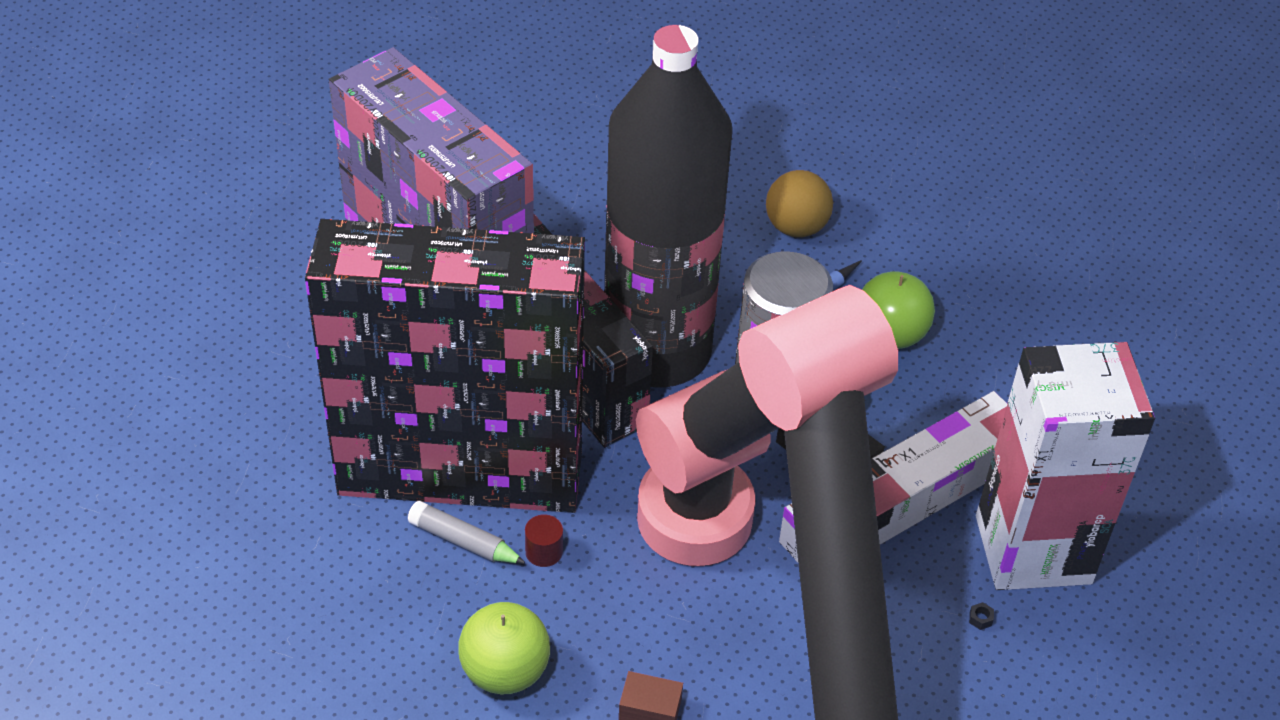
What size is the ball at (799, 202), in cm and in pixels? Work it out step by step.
Real size ≈ 5.6 cm
Edge pixels: (775, 227), (823, 180)
Size in the image = √((823 - 775)² + (227 - 180)²) = 67 px
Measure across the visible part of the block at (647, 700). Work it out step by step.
Real size ≈ 3.9 cm
Edge pixels: (622, 695), (679, 707)
Size in the image = √((679 - 622)² + (707 - 695)²) = 58 px
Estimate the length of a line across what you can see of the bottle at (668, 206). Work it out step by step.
Real size ≈ 8.5 cm
Edge pixels: (607, 201), (724, 211)
Size in the image = √((724 - 607)² + (211 - 201)²) = 117 px
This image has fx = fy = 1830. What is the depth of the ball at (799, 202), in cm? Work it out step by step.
Distance from the camera = focal length · real size / size in the image = 1830 · 5.6 / 67 = 153.0 cm
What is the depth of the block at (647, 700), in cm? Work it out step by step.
Distance from the camera = focal length · real size / size in the image = 1830 · 3.9 / 58 = 123.1 cm
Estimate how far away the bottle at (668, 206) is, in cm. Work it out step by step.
Distance from the camera = focal length · real size / size in the image = 1830 · 8.5 / 117 = 132.9 cm
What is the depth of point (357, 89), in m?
1.332
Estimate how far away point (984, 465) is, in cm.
136.9
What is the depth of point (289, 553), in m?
1.329
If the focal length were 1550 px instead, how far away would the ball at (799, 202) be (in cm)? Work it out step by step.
Distance from the camera = focal length · real size / size in the image = 1550 · 5.6 / 67 = 129.6 cm
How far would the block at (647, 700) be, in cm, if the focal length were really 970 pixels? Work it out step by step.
Distance from the camera = focal length · real size / size in the image = 970 · 3.9 / 58 = 65.2 cm
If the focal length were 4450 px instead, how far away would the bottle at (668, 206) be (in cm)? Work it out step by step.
Distance from the camera = focal length · real size / size in the image = 4450 · 8.5 / 117 = 323.3 cm
